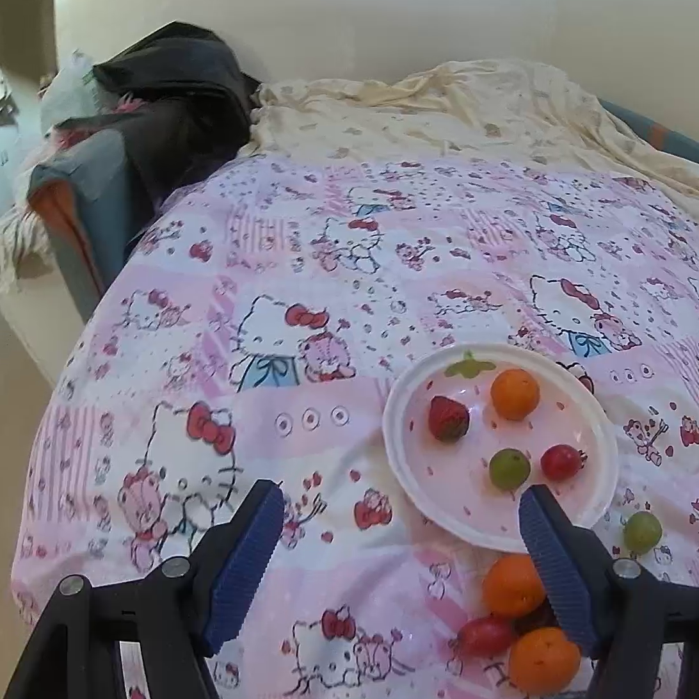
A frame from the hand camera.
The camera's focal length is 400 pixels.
What's the strawberry at (x=449, y=418)'s width?
A. 7 cm B. 3 cm
B.
Where along the depth axis is the bedsheet at (x=242, y=352), counting from the camera?
A. 33 cm B. 20 cm
A.
I need the actual distance from the green fruit at (x=644, y=530) to the tomato at (x=488, y=635), not the on-screen one.
A. 68 cm B. 148 cm C. 32 cm D. 15 cm
D.
